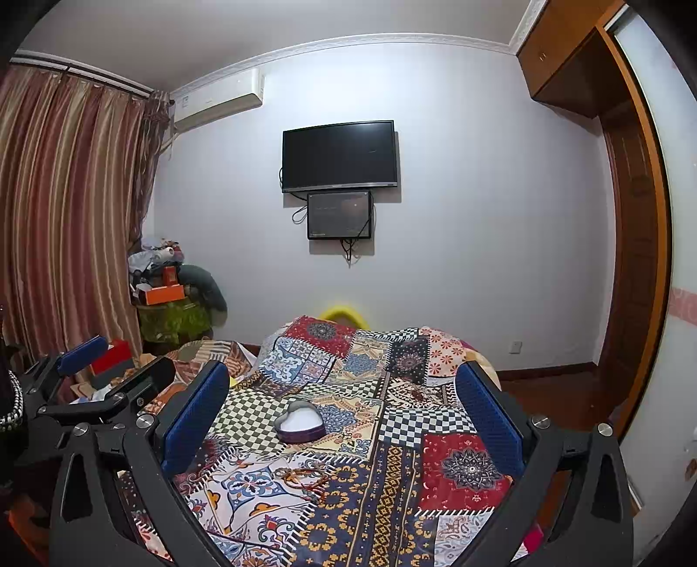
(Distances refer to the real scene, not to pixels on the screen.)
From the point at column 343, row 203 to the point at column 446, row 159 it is 0.7 metres.
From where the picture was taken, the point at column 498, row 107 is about 1.3 metres away.
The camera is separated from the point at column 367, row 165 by 1.5 metres.
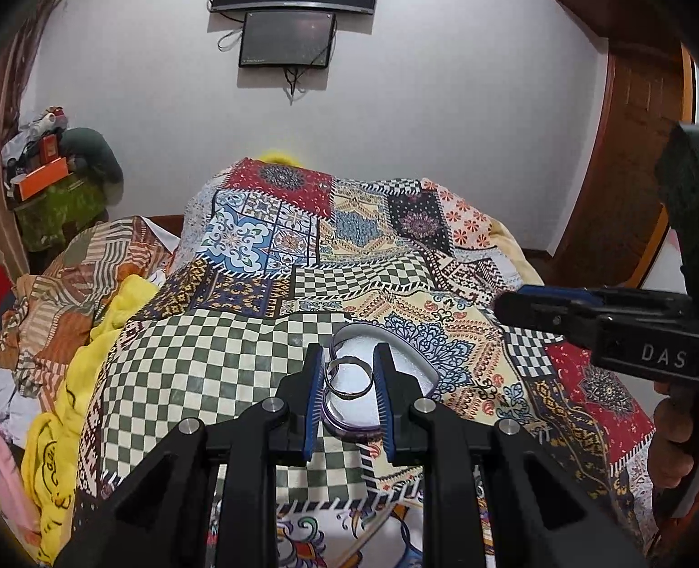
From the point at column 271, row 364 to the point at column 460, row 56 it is 1.6 metres.
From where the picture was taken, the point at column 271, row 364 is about 0.2 metres away.
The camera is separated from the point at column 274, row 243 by 0.5 metres.
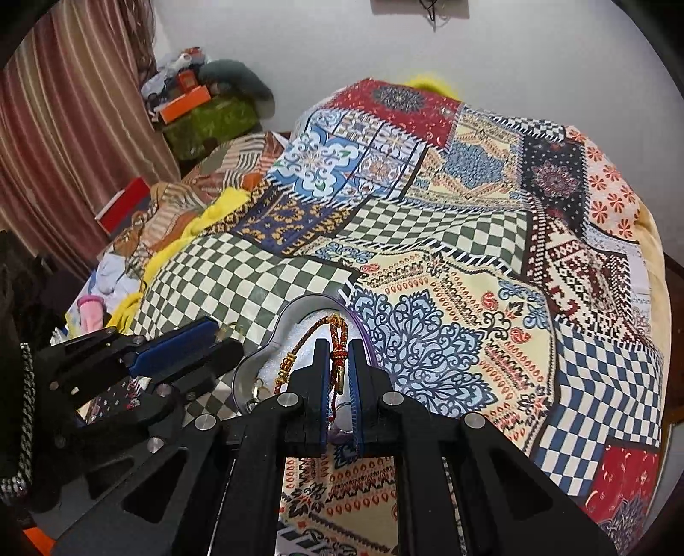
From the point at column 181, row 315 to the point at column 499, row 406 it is 0.3 metres.
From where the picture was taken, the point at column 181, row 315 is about 0.2 metres away.
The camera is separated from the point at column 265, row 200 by 0.3 metres.
